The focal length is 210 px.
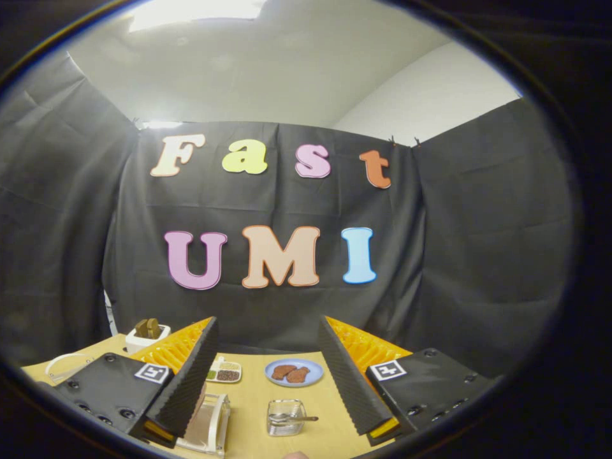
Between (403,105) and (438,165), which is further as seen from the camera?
(403,105)

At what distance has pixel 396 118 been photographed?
1501mm

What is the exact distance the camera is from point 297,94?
195.3cm

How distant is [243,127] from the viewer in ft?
3.498

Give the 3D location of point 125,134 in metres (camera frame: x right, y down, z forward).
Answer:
(-1.032, -0.691, 0.758)

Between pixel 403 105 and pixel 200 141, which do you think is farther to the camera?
pixel 403 105

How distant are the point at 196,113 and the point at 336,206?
88.94 inches

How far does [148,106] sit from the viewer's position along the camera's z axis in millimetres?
1489

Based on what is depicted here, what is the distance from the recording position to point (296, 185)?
3.420 feet

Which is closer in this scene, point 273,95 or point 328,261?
point 328,261

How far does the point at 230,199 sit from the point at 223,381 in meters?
0.882

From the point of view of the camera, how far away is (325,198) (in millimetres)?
1057

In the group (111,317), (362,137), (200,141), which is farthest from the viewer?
(362,137)

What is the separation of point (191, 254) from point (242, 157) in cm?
62.7

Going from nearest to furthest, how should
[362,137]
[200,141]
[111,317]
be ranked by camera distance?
[111,317] < [200,141] < [362,137]

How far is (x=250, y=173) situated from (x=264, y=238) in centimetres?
38.8

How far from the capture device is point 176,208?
2.832ft

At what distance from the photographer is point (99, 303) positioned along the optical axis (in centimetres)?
57.3

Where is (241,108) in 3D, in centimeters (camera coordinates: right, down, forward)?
(-69.7, -171.3, 204.7)

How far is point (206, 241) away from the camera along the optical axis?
0.867 metres

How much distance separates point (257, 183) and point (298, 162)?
26.9 centimetres

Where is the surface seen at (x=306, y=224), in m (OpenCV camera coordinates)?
(0.005, -0.026, 0.998)

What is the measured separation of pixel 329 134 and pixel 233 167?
2.126 feet
